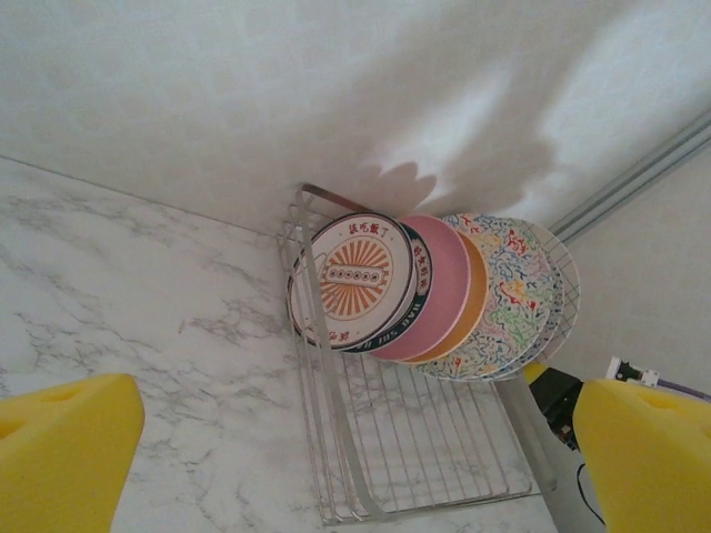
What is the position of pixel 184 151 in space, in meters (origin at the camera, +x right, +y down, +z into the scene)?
(-0.193, -0.129, 0.494)

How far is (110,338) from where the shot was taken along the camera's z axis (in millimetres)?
410

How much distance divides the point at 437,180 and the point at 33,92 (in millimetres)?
478

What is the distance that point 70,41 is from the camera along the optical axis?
38.0cm

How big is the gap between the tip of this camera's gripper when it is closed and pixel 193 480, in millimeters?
357

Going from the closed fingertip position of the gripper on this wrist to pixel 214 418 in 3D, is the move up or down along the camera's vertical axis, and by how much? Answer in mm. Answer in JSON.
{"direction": "down", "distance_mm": 122}

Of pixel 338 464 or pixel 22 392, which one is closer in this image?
pixel 22 392

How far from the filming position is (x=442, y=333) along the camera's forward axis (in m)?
0.505

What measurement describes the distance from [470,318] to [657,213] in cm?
41.6

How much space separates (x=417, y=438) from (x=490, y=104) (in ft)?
1.451

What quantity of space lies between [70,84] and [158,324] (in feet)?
0.805

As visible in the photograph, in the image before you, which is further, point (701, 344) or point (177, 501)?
point (701, 344)

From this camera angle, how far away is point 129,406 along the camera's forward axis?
3.59 inches

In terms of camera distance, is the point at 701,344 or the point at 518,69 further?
the point at 701,344

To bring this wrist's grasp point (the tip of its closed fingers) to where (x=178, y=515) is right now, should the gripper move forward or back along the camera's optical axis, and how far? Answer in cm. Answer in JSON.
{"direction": "forward", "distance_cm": 26.2}

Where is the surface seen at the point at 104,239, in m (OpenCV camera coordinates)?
(-0.270, -0.027, 0.468)

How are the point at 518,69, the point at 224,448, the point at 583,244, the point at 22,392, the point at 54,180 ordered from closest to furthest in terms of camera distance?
1. the point at 22,392
2. the point at 224,448
3. the point at 54,180
4. the point at 518,69
5. the point at 583,244

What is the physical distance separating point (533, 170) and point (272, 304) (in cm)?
43.7

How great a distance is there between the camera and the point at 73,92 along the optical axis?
1.362 feet

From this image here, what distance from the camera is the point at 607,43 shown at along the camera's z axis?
0.501m

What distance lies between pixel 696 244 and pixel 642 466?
739 mm

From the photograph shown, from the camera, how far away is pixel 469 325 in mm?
523

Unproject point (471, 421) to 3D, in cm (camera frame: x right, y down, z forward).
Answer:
(18.4, 24.6, 67.8)

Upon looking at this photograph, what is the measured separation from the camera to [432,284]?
0.495 m

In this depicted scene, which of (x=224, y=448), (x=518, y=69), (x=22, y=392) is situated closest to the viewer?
(x=22, y=392)

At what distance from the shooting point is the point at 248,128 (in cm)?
48.8

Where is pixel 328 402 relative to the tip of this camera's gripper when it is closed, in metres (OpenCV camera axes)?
(-0.032, 0.136, 0.425)
